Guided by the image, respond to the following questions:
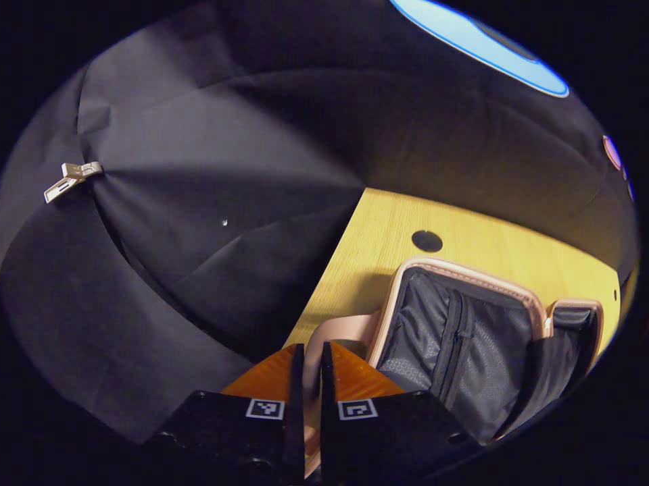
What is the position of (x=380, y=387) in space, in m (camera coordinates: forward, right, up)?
(0.076, 0.027, -0.075)

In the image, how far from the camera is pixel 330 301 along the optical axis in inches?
10.49

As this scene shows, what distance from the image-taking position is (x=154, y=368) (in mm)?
261

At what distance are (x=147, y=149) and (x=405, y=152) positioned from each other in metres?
0.406

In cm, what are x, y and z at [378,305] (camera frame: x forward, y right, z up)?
(25.9, 7.0, -9.0)

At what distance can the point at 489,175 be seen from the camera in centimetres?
27.3

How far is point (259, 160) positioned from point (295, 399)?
36.5cm

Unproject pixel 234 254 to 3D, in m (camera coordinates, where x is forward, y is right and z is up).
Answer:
(0.419, -0.186, -0.026)

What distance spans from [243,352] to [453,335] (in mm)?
523

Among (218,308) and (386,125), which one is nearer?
(386,125)

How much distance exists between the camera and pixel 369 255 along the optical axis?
1.067 ft

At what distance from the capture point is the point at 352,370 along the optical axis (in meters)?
0.095

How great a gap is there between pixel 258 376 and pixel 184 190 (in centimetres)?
33.0

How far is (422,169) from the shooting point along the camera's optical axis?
1.086 feet

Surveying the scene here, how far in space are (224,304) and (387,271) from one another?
1.177 feet

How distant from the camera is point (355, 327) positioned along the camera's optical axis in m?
0.177

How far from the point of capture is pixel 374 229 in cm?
37.0

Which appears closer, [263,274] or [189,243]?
[189,243]

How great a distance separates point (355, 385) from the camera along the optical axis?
7.9cm

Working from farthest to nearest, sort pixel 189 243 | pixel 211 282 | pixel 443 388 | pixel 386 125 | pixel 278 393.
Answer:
pixel 211 282
pixel 189 243
pixel 386 125
pixel 443 388
pixel 278 393

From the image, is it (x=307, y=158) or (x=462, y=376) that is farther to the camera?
(x=307, y=158)

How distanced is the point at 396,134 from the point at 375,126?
0.114 feet

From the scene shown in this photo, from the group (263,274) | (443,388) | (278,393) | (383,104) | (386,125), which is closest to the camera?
(278,393)
